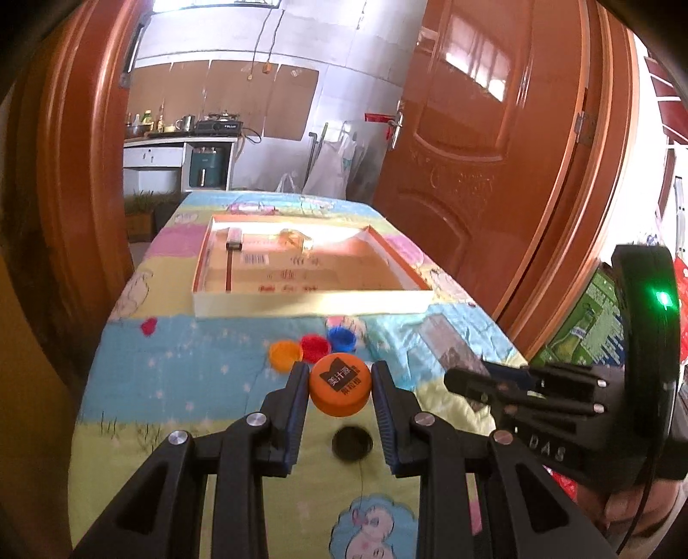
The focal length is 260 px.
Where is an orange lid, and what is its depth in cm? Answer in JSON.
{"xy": [285, 352], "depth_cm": 23.3}
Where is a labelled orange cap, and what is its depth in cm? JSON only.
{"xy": [340, 383], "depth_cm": 11.7}
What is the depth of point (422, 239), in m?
0.922
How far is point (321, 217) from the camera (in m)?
0.585
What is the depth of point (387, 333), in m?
0.300
